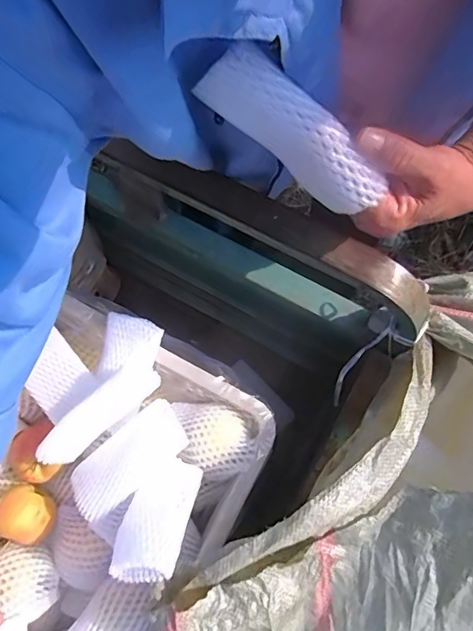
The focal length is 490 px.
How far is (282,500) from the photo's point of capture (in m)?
0.743

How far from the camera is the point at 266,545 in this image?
0.411 metres

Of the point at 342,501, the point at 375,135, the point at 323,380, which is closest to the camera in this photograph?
the point at 375,135

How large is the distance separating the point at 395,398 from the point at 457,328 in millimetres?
135

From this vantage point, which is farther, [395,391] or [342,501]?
[395,391]

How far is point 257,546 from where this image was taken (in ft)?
1.353

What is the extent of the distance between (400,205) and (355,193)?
0.119 feet

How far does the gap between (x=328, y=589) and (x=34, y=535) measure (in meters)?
0.322

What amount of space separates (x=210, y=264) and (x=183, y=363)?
0.206 m

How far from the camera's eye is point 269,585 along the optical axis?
0.429 metres

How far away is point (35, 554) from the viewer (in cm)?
54.7

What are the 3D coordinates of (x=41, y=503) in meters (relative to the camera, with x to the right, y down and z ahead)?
(-0.219, 0.211, 0.547)

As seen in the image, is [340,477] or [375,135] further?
[340,477]

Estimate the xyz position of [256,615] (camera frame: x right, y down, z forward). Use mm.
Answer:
(18, 258, 420)

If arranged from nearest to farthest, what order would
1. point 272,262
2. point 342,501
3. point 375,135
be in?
point 375,135 < point 342,501 < point 272,262

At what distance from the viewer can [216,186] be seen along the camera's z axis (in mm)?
514

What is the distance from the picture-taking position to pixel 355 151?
0.987ft

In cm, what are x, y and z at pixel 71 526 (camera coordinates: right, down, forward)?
(-19.2, 24.4, 56.4)

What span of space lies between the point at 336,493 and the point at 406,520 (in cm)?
8.7

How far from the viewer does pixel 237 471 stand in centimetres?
53.6

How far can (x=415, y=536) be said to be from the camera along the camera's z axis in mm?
447

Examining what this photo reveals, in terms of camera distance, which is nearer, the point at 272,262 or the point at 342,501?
the point at 342,501

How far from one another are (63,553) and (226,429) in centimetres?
22.9
